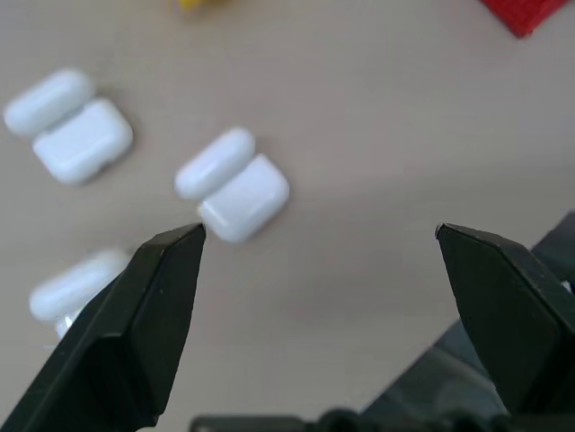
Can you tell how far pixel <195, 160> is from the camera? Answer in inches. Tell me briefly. Measured from the camera, pixel <195, 160> is 6.7 in away.
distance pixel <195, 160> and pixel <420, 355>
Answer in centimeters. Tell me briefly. Measured in 3D, the distance from pixel <195, 160> to pixel <420, 355> is 14.6 cm.
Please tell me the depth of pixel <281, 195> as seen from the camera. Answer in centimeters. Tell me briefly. Pixel <281, 195> lies at roughly 17.6 cm from the camera.
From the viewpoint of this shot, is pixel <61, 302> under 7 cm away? Nope.
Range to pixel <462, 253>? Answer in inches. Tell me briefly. From the lens, pixel <462, 253> is about 3.5 in away.
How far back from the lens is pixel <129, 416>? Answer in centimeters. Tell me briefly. From the viewpoint of this photo, pixel <129, 416> is 6.5 cm away.
